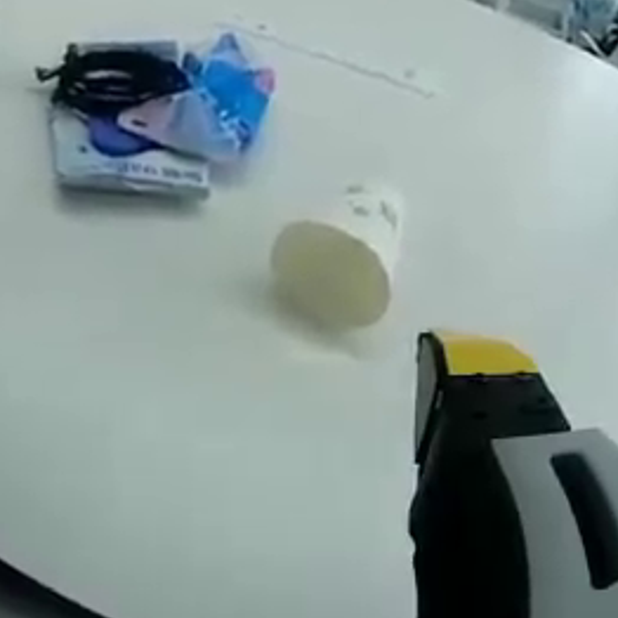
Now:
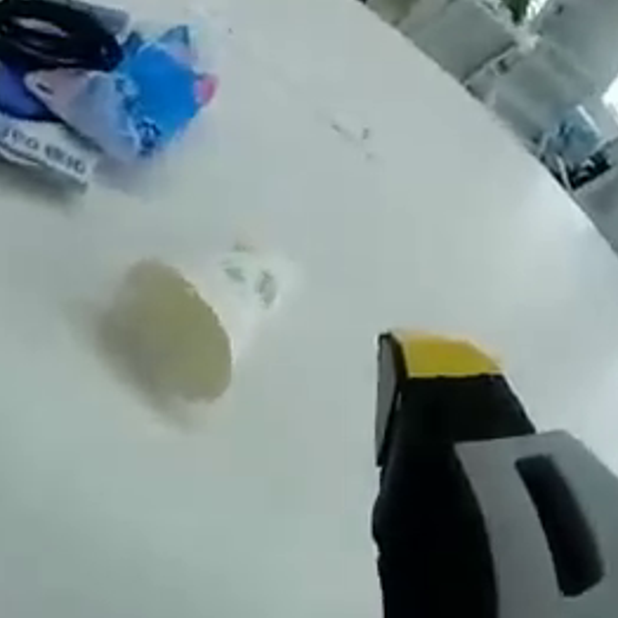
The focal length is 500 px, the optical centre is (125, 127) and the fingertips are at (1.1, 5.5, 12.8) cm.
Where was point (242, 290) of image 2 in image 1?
[374, 221]
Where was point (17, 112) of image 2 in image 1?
[122, 151]
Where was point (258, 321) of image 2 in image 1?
[397, 240]
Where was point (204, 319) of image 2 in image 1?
[356, 252]
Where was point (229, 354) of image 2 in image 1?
[385, 273]
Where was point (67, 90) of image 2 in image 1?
[161, 117]
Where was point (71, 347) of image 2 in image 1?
[250, 319]
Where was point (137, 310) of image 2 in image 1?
[293, 267]
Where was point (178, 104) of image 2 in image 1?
[250, 101]
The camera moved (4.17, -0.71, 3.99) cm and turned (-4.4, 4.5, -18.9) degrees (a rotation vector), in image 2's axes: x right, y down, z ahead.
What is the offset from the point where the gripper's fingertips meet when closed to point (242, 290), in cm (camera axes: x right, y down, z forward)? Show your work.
Same point in image 1: (374, 221)
Lens distortion: too large to triangulate
Depth ≈ 22.3 cm
Right of the camera ≈ 5.5 cm
Down from the camera ≈ 7.7 cm
Offset = (right, down, depth) - fingertips = (5.5, 7.7, 22.3) - (1.1, 5.5, 12.8) = (4.4, 2.2, 9.5) cm
Would the fingertips close on that exact spot? no
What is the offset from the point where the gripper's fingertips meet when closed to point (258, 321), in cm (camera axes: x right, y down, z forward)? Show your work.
Same point in image 1: (397, 240)
Lens distortion: too large to triangulate
Depth ≈ 22.1 cm
Right of the camera ≈ 6.3 cm
Down from the camera ≈ 9.3 cm
Offset = (right, down, depth) - fingertips = (6.3, 9.3, 22.1) - (1.1, 5.5, 12.8) = (5.2, 3.8, 9.3) cm
Would the fingertips close on that exact spot? no
